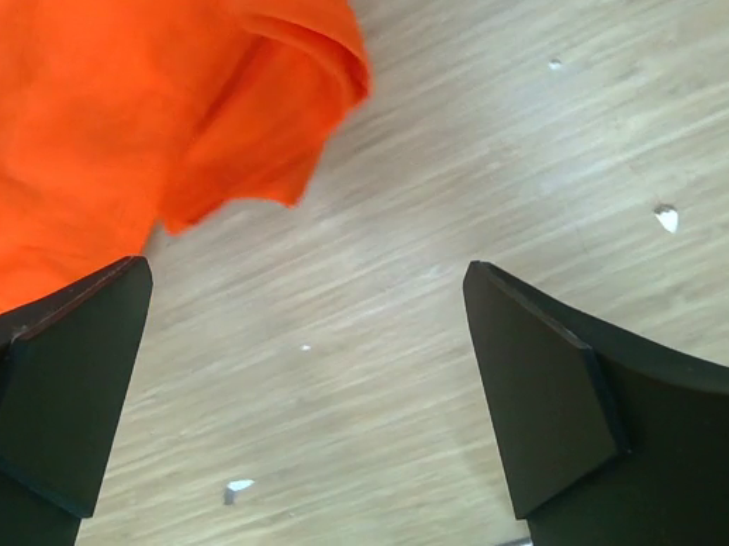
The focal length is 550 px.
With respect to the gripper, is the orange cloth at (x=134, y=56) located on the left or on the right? left
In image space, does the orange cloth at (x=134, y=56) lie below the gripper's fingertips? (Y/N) N
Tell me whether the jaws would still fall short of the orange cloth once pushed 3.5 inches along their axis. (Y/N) Y
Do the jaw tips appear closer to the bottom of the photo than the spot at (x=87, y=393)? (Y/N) N
